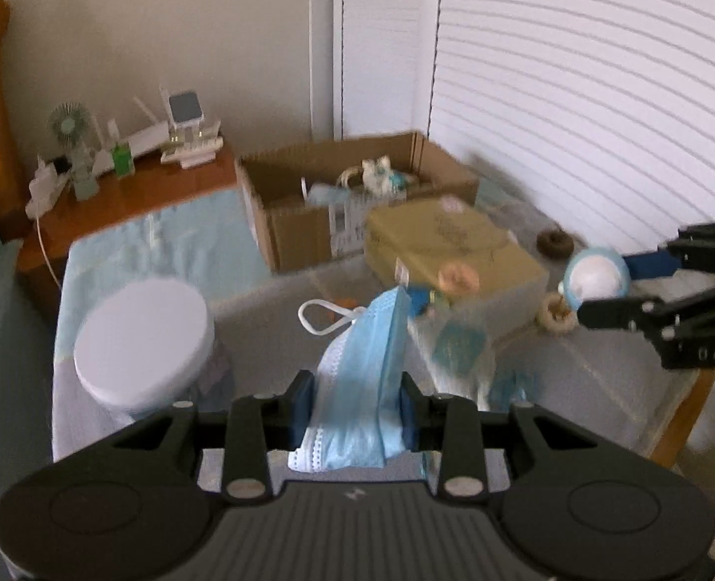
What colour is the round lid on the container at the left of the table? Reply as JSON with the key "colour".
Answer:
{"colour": "white"}
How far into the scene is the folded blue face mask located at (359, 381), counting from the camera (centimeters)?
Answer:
13.2 centimeters
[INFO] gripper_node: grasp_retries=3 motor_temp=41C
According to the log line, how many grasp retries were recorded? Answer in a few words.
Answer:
3 retries
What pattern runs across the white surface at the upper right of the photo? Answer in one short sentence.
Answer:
It has evenly spaced horizontal lines.
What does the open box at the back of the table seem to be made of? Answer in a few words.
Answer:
Brown cardboard
